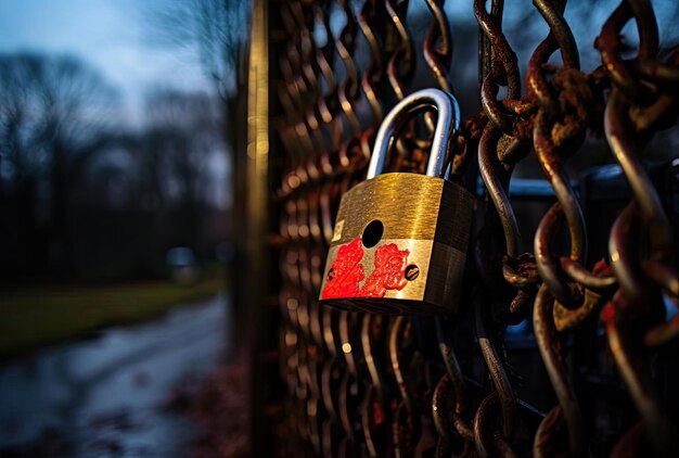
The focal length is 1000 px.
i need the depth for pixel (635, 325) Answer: ~20.4 cm
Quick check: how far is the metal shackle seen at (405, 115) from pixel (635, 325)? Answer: ~12.5 cm
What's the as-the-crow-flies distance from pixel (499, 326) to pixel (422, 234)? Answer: ~3.3 cm
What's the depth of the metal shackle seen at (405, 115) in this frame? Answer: ~30.9 cm
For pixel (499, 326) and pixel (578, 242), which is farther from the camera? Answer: pixel (499, 326)
